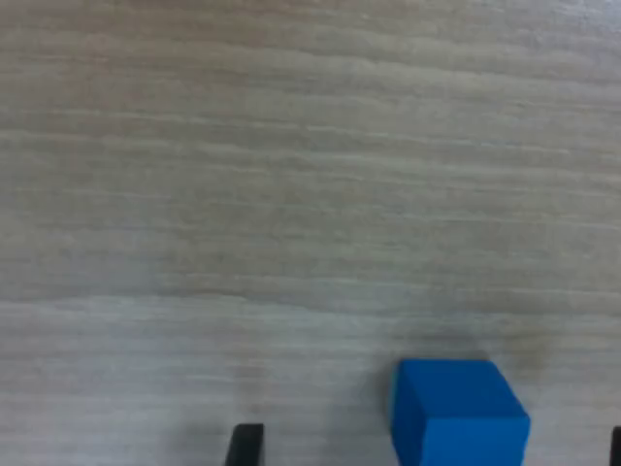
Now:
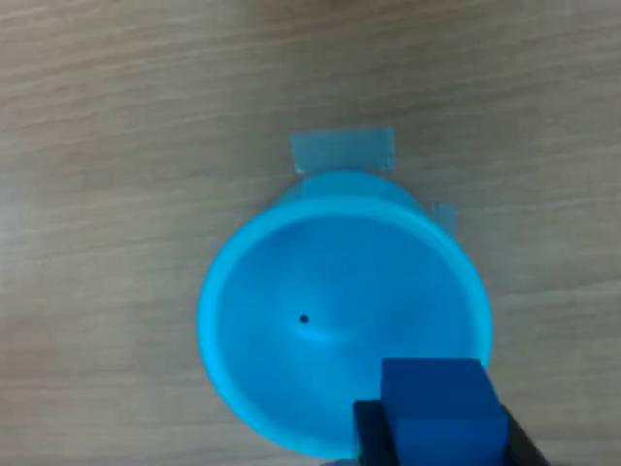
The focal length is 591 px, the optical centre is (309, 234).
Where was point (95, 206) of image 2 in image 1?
out of view
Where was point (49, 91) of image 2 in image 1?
out of view
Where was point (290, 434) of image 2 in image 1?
out of view
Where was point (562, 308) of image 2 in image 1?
[16, 336]
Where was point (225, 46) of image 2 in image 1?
out of view
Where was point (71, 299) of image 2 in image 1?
out of view
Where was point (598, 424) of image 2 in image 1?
out of view
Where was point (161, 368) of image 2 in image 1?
out of view
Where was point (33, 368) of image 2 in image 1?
out of view
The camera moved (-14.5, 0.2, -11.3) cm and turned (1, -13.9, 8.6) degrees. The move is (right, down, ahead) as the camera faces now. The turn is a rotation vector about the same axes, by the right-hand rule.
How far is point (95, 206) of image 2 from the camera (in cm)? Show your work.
In image 1: out of view, so can't triangulate
Estimated depth ≈ 27.4 cm
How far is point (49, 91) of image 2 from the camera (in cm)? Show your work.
In image 1: out of view, so can't triangulate
Estimated depth ≈ 25.9 cm
